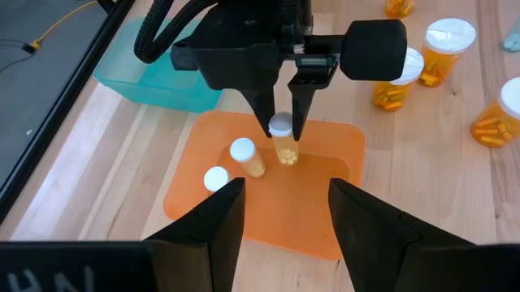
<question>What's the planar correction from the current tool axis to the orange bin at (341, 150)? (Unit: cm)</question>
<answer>8.2 right and 5.2 down</answer>
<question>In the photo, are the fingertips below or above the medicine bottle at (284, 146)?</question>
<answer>Below</answer>
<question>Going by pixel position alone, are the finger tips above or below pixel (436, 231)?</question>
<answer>Above</answer>
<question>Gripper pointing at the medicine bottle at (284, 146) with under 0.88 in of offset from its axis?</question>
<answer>No</answer>
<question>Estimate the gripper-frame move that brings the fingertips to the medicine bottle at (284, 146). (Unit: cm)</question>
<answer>1.3 right, 3.6 down and 16.3 forward</answer>
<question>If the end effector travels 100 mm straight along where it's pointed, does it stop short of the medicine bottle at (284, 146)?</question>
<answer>Yes</answer>
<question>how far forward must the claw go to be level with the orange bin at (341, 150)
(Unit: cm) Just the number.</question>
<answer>19.3</answer>
